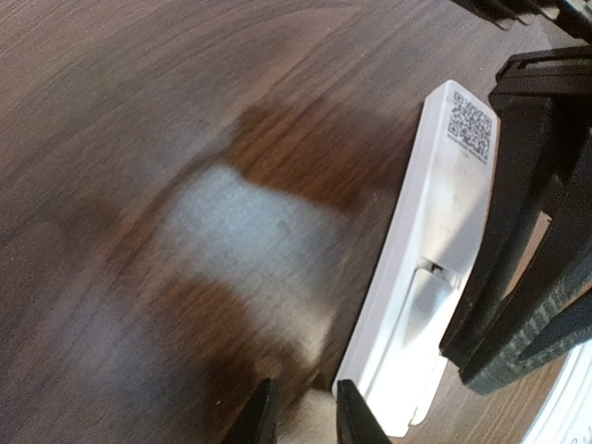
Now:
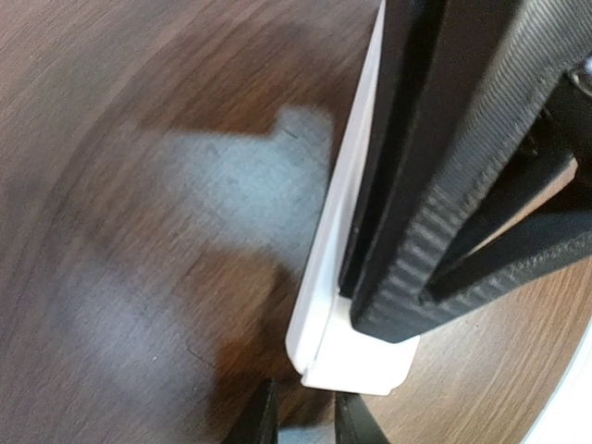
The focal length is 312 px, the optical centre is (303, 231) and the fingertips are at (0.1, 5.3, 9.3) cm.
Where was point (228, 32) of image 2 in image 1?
[299, 113]
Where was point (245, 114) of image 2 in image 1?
[313, 197]
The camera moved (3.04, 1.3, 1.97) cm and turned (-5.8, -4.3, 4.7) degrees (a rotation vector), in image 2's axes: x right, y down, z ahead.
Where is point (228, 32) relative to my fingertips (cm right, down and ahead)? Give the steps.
In image 1: (299, 113)
Lens distortion: too large to triangulate
Estimated depth ≈ 9.8 cm
Right of the camera ≈ -2.8 cm
Down from the camera ≈ -7.4 cm
From the fingertips = (right, down, depth) - fingertips = (-2.8, -7.4, 9.8) - (0.1, 5.3, 9.3) = (-2.9, -12.7, 0.5) cm
Between the fingers? no
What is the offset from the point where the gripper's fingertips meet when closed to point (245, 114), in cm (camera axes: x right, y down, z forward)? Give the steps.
In image 1: (313, 197)
Lens distortion: small
With the camera's turn undone = (313, 197) rotated by (5.8, 4.3, -4.7) degrees = (333, 163)
Disparity in x = 333 - 245 = 88 px
Pixels from centre = 333 - 303 = 30 px
Depth = (focal length × move right - pixels from centre × move ahead) / disparity = (312 × 3.04 - 30 × 1.97) / 88 = (948.48 - 59.1) / 88 = 889.38 / 88 = 10.1 cm
Right of the camera ≈ -2.0 cm
Down from the camera ≈ -4.0 cm
From the fingertips = (right, down, depth) - fingertips = (-2.0, -4.0, 10.1) - (0.1, 5.3, 9.3) = (-2.1, -9.3, 0.8) cm
Between the fingers? no
